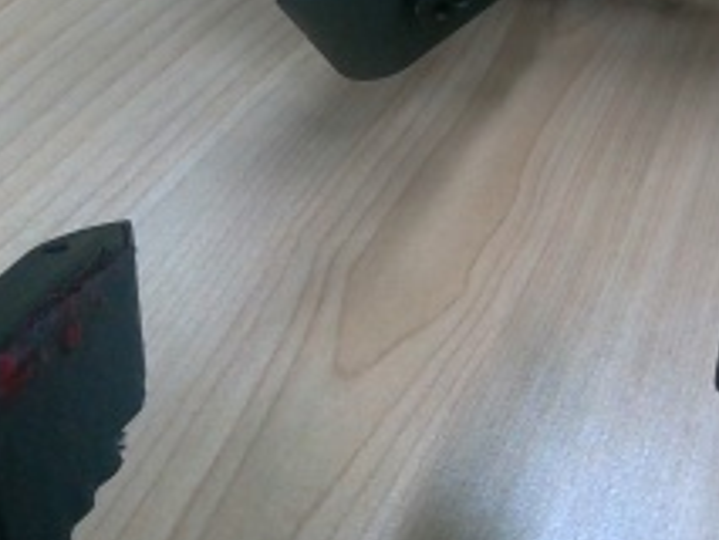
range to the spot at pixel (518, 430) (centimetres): 14
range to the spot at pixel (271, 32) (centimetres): 19
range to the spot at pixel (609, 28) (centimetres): 22
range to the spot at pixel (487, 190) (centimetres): 17
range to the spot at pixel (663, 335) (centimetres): 16
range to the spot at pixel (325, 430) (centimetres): 13
